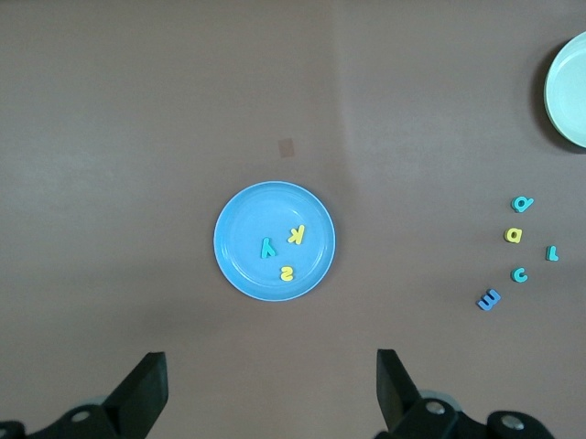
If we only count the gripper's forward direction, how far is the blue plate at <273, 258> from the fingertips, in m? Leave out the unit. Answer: 0.436
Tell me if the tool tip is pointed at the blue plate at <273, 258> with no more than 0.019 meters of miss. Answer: No
